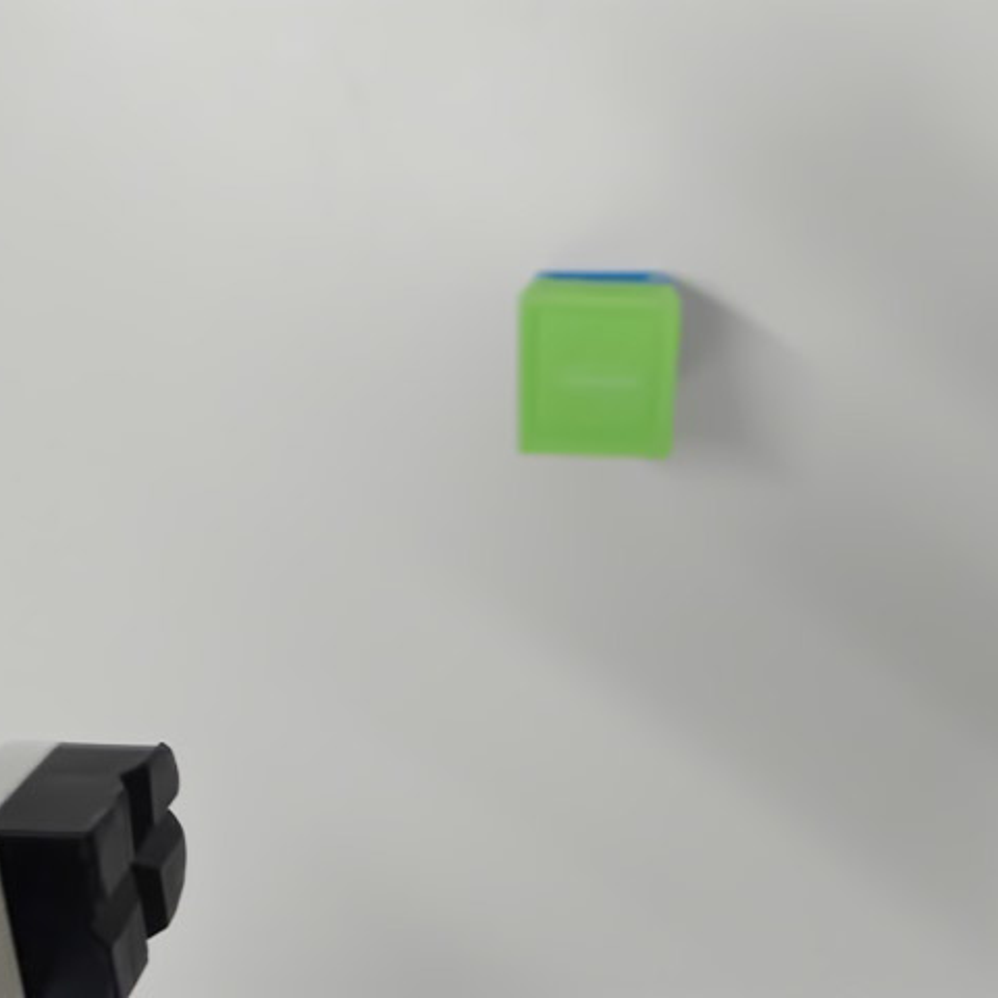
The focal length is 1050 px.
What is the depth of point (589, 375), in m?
0.357
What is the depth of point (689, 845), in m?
0.531
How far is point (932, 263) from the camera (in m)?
0.453
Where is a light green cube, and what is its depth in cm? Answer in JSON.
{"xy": [599, 333], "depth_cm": 35.4}
